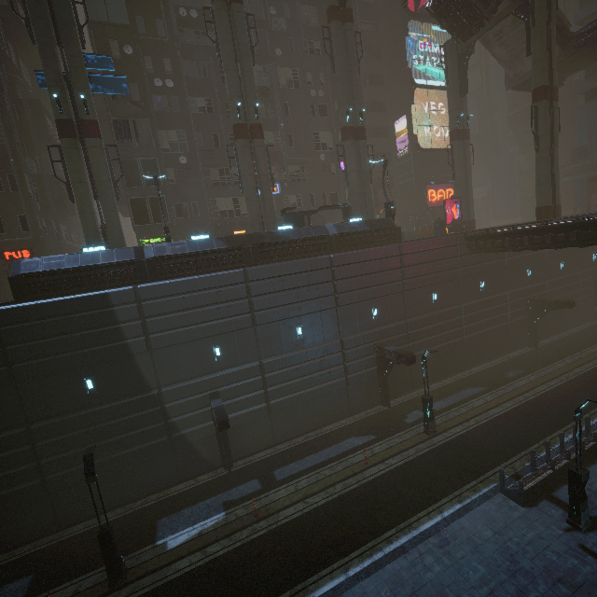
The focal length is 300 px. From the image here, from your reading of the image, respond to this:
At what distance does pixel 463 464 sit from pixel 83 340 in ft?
68.7

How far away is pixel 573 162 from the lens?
38.1 meters

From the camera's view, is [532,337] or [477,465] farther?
[532,337]

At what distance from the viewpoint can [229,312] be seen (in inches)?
709

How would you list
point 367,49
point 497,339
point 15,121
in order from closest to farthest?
1. point 15,121
2. point 497,339
3. point 367,49

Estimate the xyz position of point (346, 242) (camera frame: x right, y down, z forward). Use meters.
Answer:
(3.44, -3.98, 21.39)

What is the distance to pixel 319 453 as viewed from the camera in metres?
18.5

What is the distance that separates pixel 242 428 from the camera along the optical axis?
19109mm

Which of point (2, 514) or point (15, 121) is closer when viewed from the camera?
point (2, 514)

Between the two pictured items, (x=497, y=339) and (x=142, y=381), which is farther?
(x=497, y=339)

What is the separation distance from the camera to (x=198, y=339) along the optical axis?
17469 millimetres

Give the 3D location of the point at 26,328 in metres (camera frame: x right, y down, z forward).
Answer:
(-13.07, 1.46, 14.34)

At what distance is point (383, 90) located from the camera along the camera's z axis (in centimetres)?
3644

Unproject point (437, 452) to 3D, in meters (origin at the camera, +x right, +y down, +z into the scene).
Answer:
(7.99, 8.84, 17.09)

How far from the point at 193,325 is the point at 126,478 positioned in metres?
9.27

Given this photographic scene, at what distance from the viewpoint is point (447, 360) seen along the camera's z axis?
25.7 m

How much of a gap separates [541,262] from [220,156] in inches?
1298

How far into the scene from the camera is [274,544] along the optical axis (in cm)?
1310

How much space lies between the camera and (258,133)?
872 inches

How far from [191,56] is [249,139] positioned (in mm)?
11563

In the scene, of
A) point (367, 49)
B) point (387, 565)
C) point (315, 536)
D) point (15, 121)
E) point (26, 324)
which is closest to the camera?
point (387, 565)

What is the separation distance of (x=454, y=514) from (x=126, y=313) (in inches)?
729

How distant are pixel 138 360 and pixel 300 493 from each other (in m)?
11.3
